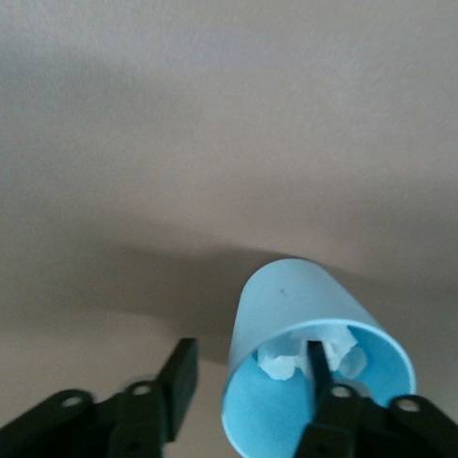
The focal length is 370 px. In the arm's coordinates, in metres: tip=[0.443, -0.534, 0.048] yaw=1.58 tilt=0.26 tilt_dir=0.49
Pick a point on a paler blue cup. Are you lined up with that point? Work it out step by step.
Paler blue cup: at (291, 295)
Spot straight below the gripper: (249, 356)
Offset right in the picture ~ 0.018 m
Offset up in the picture ~ 0.037 m
Picture right, in the arm's axes = (cos(yaw), sin(yaw)) = (cos(1.58), sin(1.58)) = (-0.009, 1.000)
Picture up, in the arm's axes = (-sin(yaw), cos(yaw)) = (-1.000, -0.009)
Move = offset right * picture right + offset up * picture up = 0.018 * (-0.009, 1.000) + 0.037 * (-1.000, -0.009) = (-0.037, 0.018) m
New position = tip + move = (0.443, -0.534) + (-0.037, 0.018) = (0.406, -0.516) m
Length of the move = sqrt((-0.037)**2 + 0.018**2) = 0.041 m
Lined up (within 0.02 m)? 0.041 >= 0.02, so no
